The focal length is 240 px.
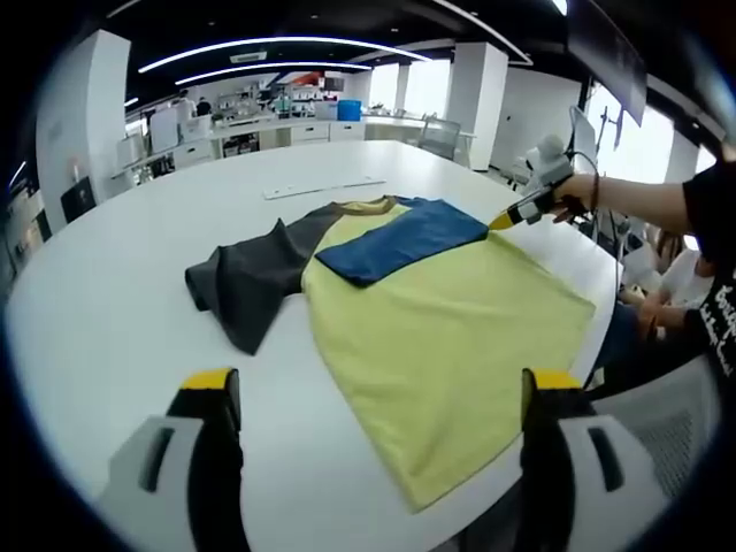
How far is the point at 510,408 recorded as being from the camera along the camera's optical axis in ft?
0.551

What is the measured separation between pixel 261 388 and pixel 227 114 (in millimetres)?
6485

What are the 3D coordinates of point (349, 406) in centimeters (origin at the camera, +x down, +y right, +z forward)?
(10.6, -2.3, 16.9)

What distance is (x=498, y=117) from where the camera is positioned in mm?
3425

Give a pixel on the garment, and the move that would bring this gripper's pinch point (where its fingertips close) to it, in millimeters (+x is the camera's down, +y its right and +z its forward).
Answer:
(438, 311), offset (-6, 69, 134)

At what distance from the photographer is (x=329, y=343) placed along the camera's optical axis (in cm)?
21.3

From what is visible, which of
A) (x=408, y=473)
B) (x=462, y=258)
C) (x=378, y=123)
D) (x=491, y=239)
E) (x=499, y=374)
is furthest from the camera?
(x=378, y=123)

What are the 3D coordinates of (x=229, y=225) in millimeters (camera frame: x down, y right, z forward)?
(-79, -260, 363)

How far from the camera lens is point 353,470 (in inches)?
5.00

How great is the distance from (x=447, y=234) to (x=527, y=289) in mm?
155

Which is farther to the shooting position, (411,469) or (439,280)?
(439,280)

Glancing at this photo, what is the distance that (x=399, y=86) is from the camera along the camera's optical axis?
15.695 feet

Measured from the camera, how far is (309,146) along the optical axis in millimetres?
929

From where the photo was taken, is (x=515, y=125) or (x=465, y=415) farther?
(x=515, y=125)

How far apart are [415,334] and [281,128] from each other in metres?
2.456

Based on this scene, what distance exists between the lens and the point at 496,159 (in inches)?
165.24

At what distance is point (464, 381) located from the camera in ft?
0.631

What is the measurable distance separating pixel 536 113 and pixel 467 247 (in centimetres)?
488.9
